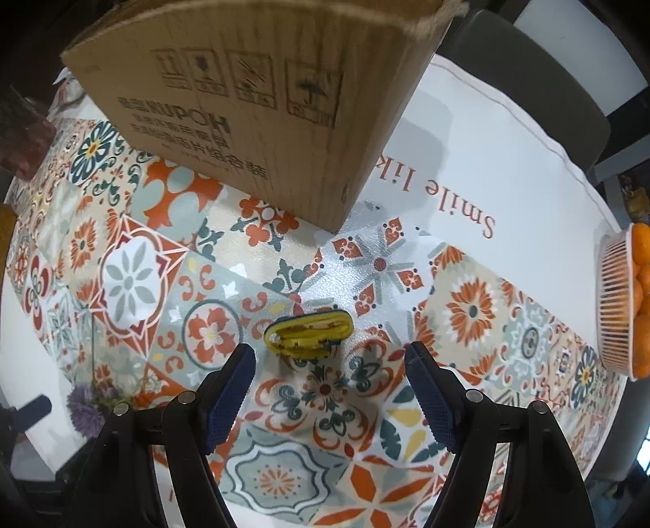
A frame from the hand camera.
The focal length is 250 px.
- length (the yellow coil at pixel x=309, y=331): 5 centimetres
